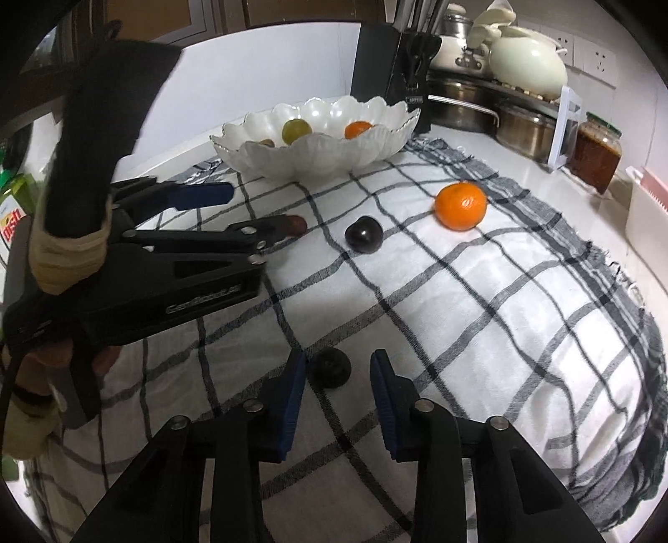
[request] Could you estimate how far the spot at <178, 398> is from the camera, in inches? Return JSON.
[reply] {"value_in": 5.0}
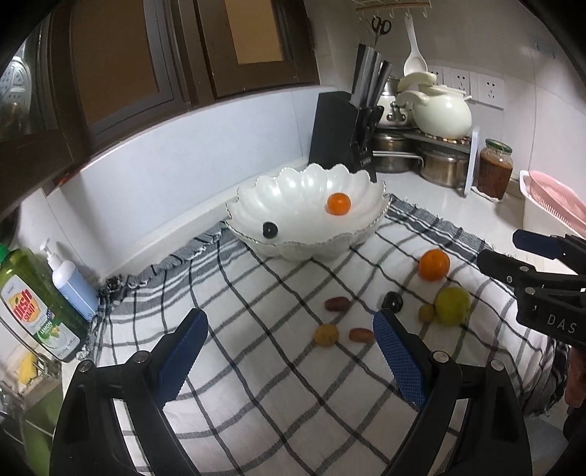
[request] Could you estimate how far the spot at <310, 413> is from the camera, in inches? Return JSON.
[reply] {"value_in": 7.0}
